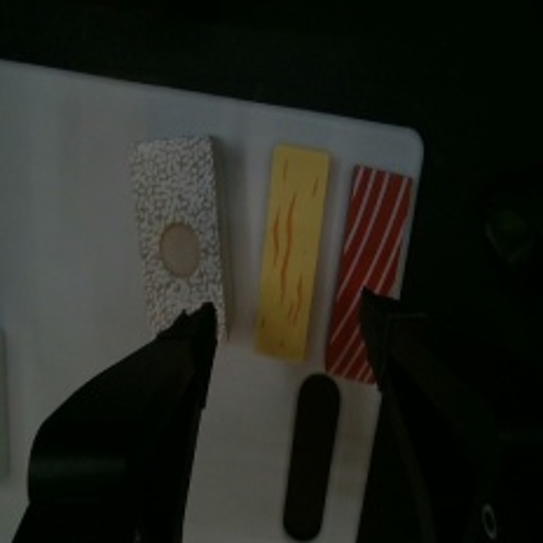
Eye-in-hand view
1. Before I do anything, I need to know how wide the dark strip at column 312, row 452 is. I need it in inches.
0.8 in
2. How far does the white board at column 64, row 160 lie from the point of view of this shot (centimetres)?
17.7 cm
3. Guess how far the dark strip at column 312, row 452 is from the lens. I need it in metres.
0.196 m
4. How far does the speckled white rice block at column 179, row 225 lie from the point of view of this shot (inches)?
6.2 in
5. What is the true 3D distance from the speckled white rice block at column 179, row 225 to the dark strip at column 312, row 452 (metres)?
0.114 m
